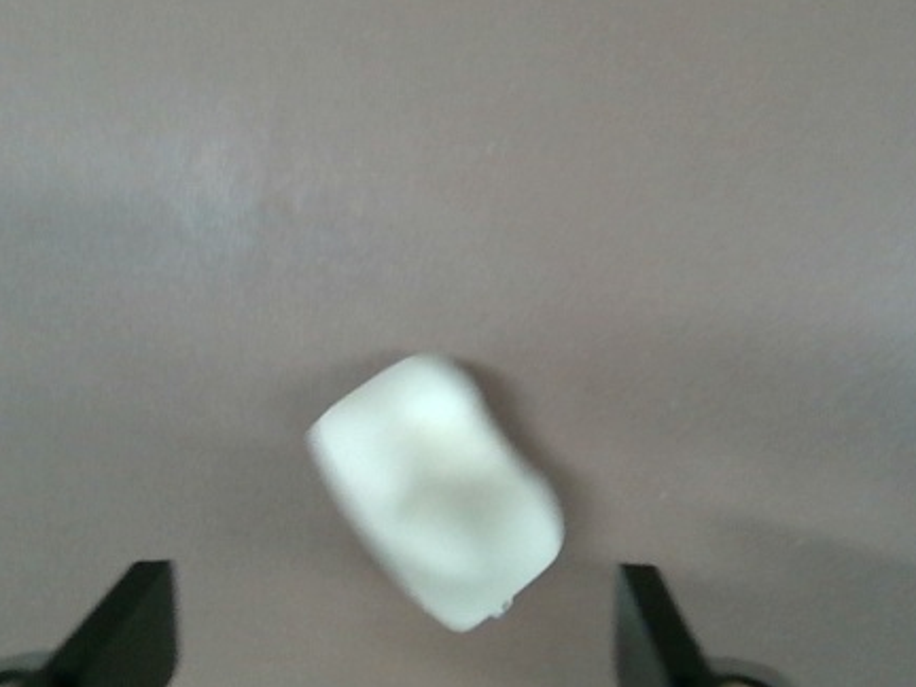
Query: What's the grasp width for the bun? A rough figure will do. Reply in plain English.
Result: Probably around 49 millimeters.
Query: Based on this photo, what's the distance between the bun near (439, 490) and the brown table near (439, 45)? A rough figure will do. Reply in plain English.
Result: roughly 120 millimeters
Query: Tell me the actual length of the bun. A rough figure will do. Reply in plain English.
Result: 69 millimeters.
